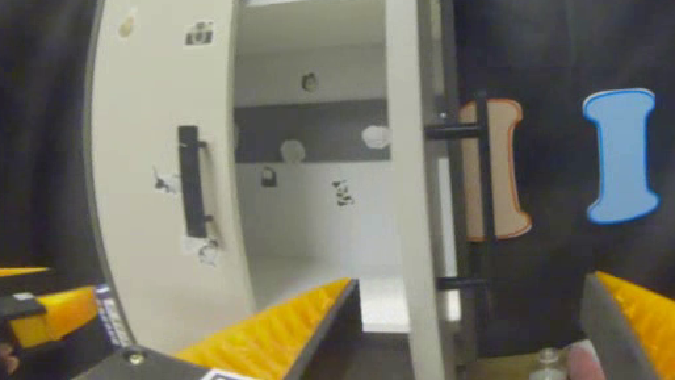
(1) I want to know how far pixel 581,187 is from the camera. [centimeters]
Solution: Looks like 69.7 centimeters.
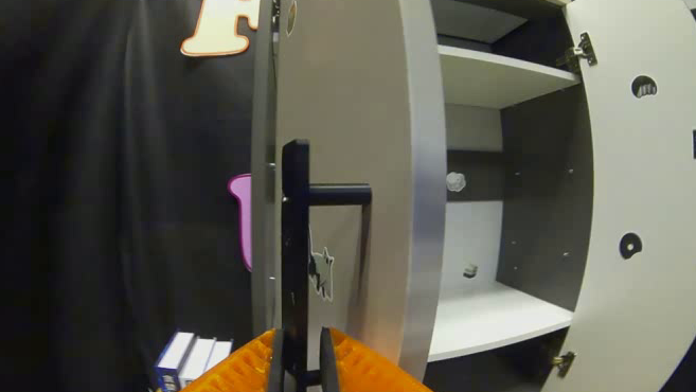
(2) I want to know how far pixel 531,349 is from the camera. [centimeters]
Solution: Looks like 51.5 centimeters.
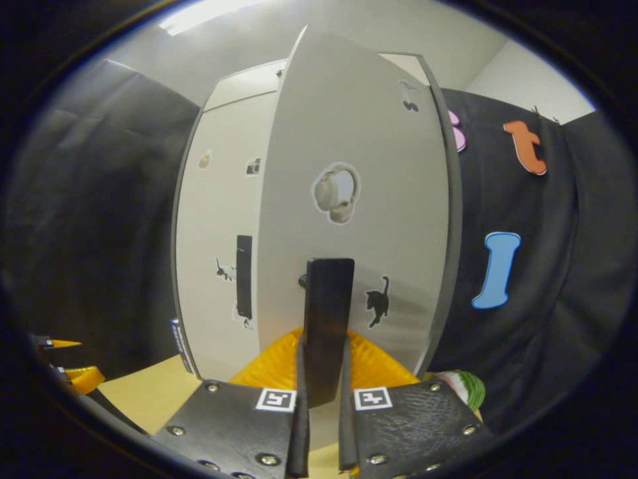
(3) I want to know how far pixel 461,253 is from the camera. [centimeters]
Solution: Looks like 54.8 centimeters.
